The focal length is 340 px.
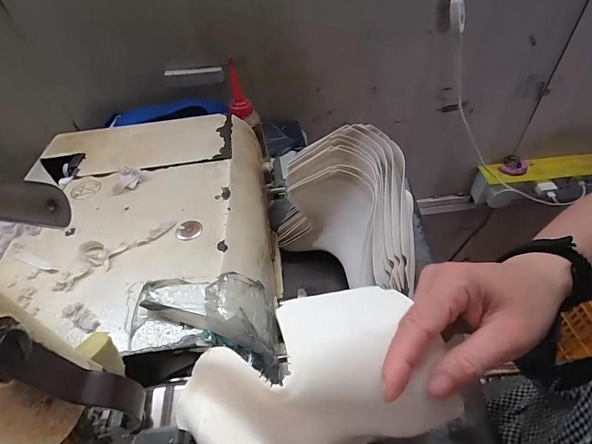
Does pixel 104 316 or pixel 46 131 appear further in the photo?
pixel 46 131

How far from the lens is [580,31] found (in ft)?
1.975

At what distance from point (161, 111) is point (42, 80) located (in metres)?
0.229

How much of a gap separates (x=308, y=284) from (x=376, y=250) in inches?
4.72

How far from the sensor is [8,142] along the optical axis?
64.5cm

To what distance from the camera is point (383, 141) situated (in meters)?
0.400

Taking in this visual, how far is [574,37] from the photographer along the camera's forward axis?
0.608 meters

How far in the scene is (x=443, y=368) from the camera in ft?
0.649

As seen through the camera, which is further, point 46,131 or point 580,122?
point 580,122

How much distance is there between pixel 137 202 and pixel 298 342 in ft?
0.773

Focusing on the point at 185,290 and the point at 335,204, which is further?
the point at 335,204

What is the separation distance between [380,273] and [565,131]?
2.358 feet

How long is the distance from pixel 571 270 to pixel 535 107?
0.642 metres

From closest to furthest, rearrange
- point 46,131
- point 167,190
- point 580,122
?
point 167,190
point 46,131
point 580,122

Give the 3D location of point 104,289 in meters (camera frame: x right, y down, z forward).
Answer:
(-0.156, 0.055, 0.278)

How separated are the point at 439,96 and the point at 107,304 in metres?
0.670

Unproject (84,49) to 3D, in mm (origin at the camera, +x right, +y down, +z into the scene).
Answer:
(-348, -284, 563)

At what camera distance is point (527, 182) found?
778 millimetres

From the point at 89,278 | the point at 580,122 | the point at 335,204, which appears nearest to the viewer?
the point at 89,278

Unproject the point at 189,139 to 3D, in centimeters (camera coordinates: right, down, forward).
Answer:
(-13.4, -10.3, 42.9)

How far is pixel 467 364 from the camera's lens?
0.193m

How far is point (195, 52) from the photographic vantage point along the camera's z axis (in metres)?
0.593

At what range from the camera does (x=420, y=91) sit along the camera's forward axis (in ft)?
2.181
